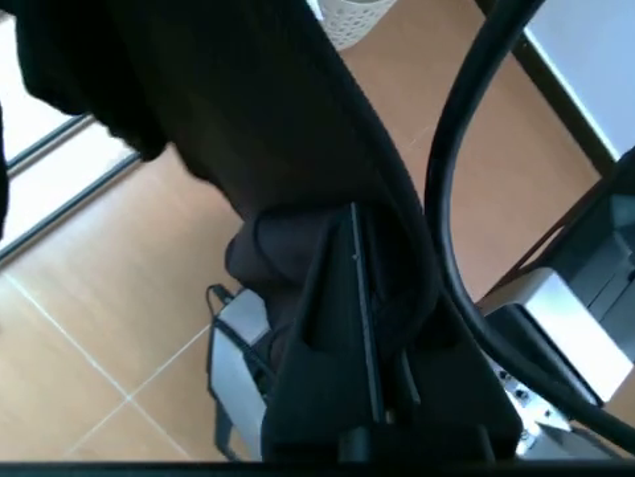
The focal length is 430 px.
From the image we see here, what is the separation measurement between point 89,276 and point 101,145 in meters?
0.348

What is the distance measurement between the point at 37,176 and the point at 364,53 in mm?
1019

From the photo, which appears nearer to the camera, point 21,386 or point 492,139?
point 21,386

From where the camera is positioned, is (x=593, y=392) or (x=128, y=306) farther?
(x=128, y=306)

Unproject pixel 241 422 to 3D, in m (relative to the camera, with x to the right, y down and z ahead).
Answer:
(-0.161, 0.391, 0.923)

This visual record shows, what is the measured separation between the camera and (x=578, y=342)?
40.8 centimetres

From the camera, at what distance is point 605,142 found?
1.543m

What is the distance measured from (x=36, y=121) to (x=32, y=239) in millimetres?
302

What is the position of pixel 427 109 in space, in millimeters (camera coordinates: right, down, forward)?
(374, -436, 1444)

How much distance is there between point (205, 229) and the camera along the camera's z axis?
122.4 centimetres

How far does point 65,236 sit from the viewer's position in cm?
113.4

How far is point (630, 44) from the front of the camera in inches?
49.58

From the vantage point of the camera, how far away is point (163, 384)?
1161mm

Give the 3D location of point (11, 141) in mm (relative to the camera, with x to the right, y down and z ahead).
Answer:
(-767, -244, 1102)

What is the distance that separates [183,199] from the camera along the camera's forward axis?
3.986 feet

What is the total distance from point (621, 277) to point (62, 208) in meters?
1.201

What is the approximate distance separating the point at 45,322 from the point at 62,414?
23.4cm

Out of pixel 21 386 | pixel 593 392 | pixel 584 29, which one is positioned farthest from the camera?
pixel 584 29

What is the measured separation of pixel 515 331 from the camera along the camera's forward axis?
410 millimetres

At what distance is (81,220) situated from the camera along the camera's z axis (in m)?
1.146

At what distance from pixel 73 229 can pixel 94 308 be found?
0.691 ft

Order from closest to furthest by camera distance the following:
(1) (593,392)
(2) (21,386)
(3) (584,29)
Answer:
(1) (593,392) → (2) (21,386) → (3) (584,29)

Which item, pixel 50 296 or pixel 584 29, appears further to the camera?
pixel 584 29
